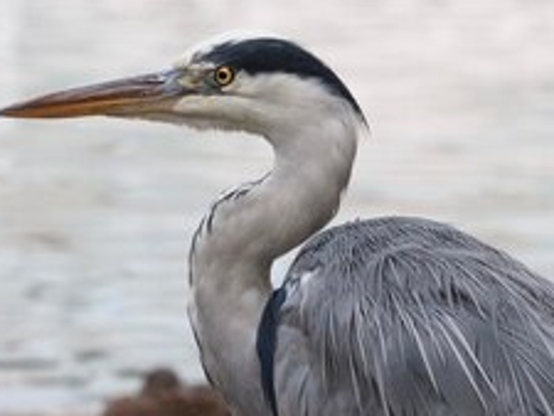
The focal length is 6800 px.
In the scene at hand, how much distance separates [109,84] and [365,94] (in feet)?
85.8

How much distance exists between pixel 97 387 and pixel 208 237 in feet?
31.9

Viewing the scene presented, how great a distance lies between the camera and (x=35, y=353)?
2517 cm

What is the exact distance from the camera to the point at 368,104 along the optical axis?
4010cm

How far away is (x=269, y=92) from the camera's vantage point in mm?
14429

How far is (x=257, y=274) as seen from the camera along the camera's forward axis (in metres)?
14.5

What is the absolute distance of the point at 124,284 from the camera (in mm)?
28226

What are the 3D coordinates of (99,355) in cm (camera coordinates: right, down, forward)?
(-66, 55, 2522)

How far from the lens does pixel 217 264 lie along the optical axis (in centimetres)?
1440

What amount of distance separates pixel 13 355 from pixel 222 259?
1068cm

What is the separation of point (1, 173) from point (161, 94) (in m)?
19.6

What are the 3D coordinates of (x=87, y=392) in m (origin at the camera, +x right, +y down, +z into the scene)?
(-0.67, 0.65, 23.91)

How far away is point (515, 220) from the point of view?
3191 centimetres

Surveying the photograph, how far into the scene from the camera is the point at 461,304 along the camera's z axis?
1357 centimetres

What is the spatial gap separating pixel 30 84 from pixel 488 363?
27283 mm

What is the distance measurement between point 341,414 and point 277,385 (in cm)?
27

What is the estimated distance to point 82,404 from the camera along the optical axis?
77.1 feet

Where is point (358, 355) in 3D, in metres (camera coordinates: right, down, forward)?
(0.16, 0.30, 13.70)
